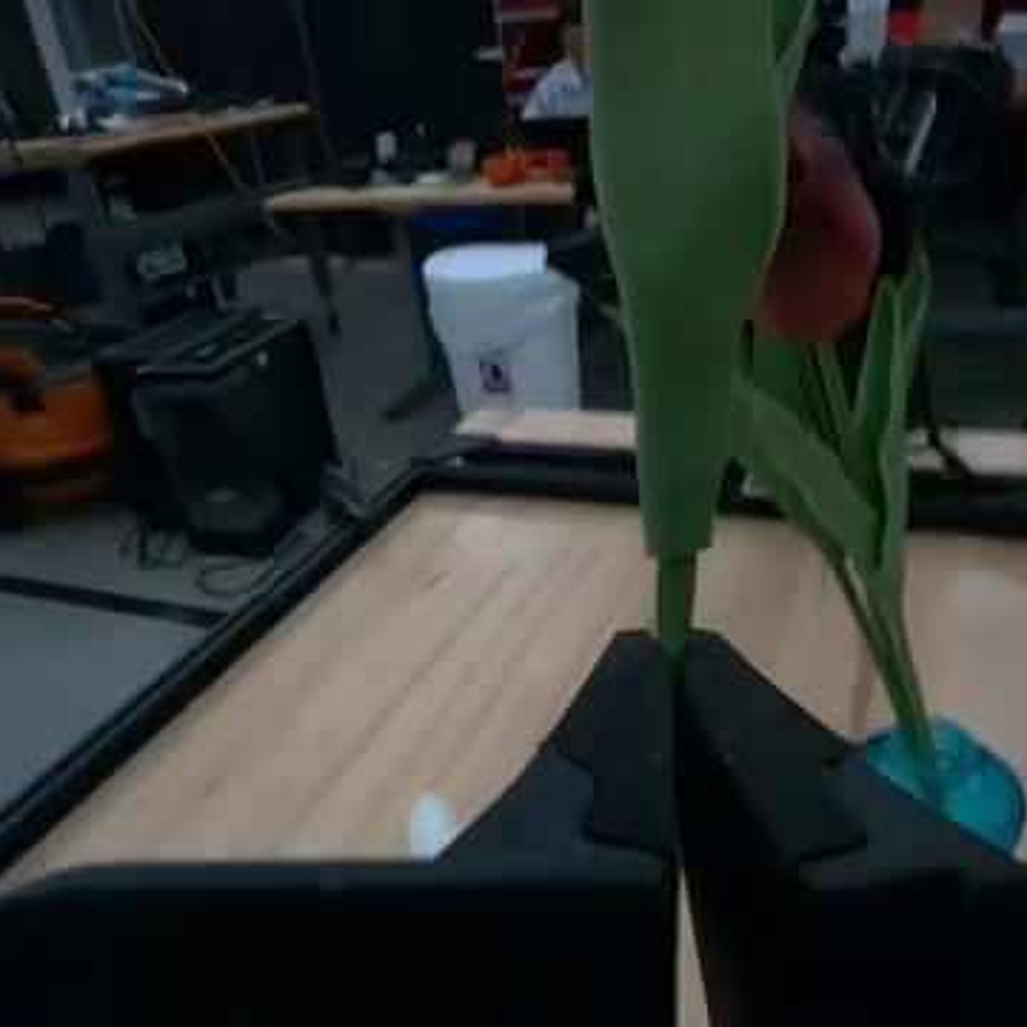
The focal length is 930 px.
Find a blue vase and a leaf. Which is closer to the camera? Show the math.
Blue vase: at (982, 788), depth: about 34.1 cm
Leaf: at (794, 466), depth: about 23.0 cm
Comparison: 23.0 < 34.1
Closer to the camera: leaf
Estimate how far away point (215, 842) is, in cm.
47.1
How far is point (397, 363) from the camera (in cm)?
350.6
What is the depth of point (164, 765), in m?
0.53
